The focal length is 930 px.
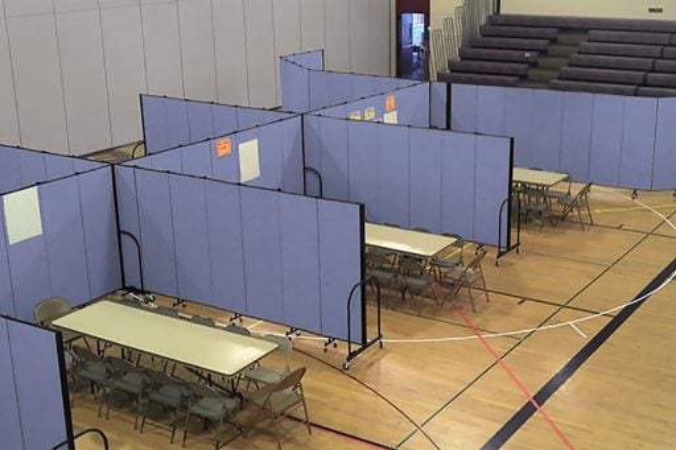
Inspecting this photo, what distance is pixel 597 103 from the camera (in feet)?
59.0

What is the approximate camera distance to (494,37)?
2778 cm

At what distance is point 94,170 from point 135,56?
9.90 metres

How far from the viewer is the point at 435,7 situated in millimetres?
28305

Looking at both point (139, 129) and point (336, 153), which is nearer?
point (336, 153)

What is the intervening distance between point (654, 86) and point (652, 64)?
0.83 meters

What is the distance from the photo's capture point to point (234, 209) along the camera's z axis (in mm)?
12114

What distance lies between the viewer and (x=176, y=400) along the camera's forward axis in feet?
32.4

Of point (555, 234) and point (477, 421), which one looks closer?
point (477, 421)

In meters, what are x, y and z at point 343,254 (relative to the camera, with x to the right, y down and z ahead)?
(0.07, 0.36, 11.38)

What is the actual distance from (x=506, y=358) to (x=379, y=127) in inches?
201

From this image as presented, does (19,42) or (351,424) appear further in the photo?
(19,42)

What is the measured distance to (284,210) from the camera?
38.4 feet

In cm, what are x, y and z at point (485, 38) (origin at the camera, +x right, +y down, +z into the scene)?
(440, -556, 2775)

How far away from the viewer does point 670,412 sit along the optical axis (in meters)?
10.2

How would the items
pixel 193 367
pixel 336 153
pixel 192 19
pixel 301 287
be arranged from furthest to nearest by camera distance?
pixel 192 19 > pixel 336 153 > pixel 301 287 > pixel 193 367

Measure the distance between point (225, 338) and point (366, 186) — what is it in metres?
6.12

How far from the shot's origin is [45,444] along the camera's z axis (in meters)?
8.20

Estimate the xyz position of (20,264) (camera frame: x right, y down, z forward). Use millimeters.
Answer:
(-4061, 508, 12023)

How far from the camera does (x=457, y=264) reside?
1346cm

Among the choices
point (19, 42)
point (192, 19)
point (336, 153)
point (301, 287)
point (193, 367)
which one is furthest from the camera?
point (192, 19)

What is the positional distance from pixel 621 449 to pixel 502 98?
1073 centimetres

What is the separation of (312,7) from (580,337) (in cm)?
1718
